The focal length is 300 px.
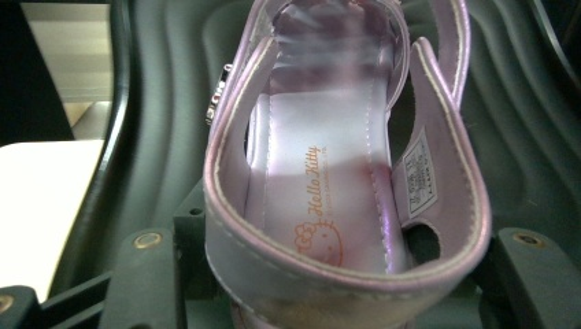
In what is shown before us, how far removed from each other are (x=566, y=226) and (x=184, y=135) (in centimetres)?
18.9

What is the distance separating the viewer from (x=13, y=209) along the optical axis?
0.978 ft

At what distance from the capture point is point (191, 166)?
0.461 ft

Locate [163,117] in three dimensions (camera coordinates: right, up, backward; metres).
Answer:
(-0.065, 0.024, -0.152)

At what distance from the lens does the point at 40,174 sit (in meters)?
0.34

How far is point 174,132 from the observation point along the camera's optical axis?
0.15 meters

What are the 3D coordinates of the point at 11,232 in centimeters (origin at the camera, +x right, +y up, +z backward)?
(-26.0, -6.3, -27.5)

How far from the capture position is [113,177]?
132 mm

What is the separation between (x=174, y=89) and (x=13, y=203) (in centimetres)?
27.6

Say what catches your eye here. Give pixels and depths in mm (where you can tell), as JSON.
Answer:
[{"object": "dark shelf", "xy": [521, 117]}, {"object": "lilac sandal", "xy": [343, 170], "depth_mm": 98}]

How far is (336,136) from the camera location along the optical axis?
0.354 ft

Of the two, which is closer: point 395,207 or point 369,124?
point 395,207

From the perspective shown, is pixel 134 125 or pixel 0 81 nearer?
pixel 134 125

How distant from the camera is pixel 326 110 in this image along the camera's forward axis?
117mm

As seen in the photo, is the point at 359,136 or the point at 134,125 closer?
the point at 359,136

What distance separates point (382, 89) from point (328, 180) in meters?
0.05

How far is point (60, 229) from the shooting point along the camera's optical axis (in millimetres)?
280
